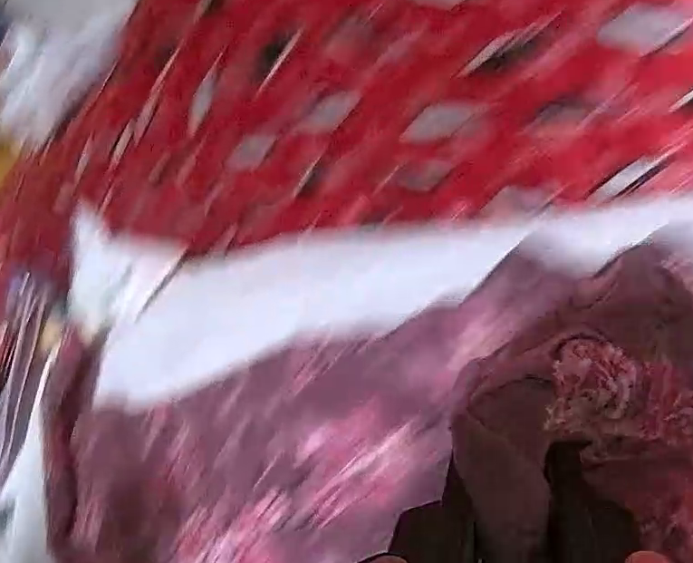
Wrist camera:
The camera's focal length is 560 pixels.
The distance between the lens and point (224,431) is 0.313m.
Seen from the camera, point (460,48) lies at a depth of 0.288m.
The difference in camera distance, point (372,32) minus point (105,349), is -0.241m.
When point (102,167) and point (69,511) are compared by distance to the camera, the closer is point (69,511).
